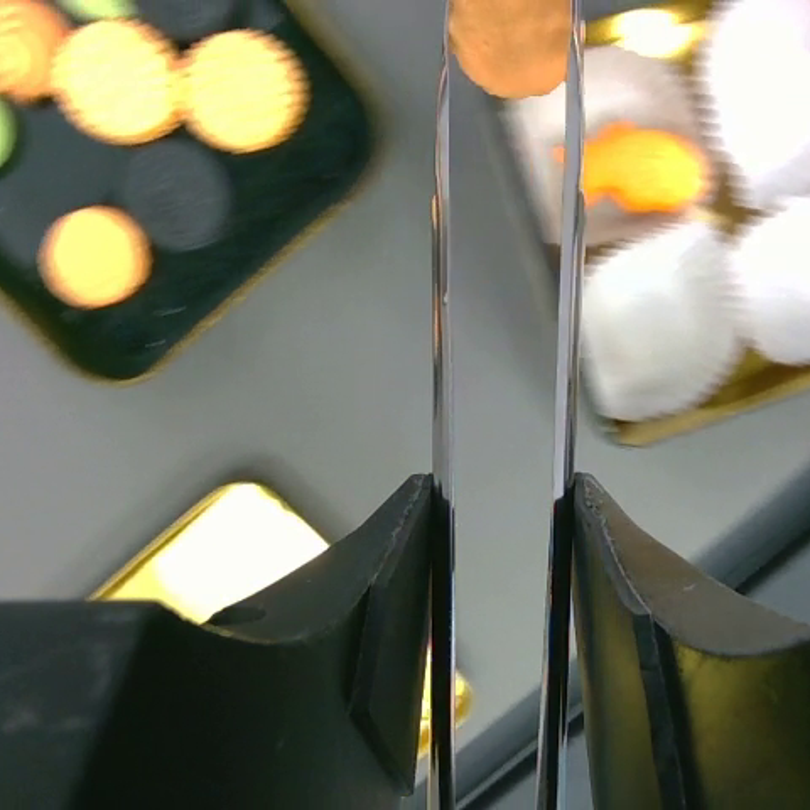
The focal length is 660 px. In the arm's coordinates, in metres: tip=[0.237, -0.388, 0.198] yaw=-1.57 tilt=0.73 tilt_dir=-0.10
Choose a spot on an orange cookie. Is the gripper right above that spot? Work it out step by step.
Orange cookie: at (512, 43)
Going straight down, the gripper lands at: (472, 391)
Error right in the picture ≈ 0.008 m
Error up in the picture ≈ 0.117 m
Picture right, in the arm's axes = (cos(yaw), sin(yaw)) = (cos(-1.57), sin(-1.57)) = (0.001, -1.000)
Picture up, in the arm's axes = (-sin(yaw), cos(yaw)) = (1.000, 0.001)
Move = error right × picture right + error up × picture up = 0.008 × (0.001, -1.000) + 0.117 × (1.000, 0.001) = (0.117, -0.008) m
Goal = tip + move = (0.237, -0.388) + (0.117, -0.008) = (0.354, -0.396) m
Length of the move = √(0.117² + (-0.008)²) = 0.117 m
Lined up (within 0.02 m)? 0.117 ≥ 0.02, so no
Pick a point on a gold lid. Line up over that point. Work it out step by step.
Gold lid: at (220, 540)
Going straight down, the gripper lands at: (472, 391)
Error right in the picture ≈ -0.128 m
Error up in the picture ≈ -0.074 m
Picture right, in the arm's axes = (cos(yaw), sin(yaw)) = (cos(-1.57), sin(-1.57)) = (0.001, -1.000)
Picture up, in the arm's axes = (-sin(yaw), cos(yaw)) = (1.000, 0.001)
Move = error right × picture right + error up × picture up = -0.128 × (0.001, -1.000) + (-0.074) × (1.000, 0.001) = (-0.074, 0.128) m
Goal = tip + move = (0.237, -0.388) + (-0.074, 0.128) = (0.163, -0.260) m
Length of the move = √((-0.074)² + 0.128²) = 0.148 m
Lined up before the move (within 0.02 m)? 0.148 ≥ 0.02, so no
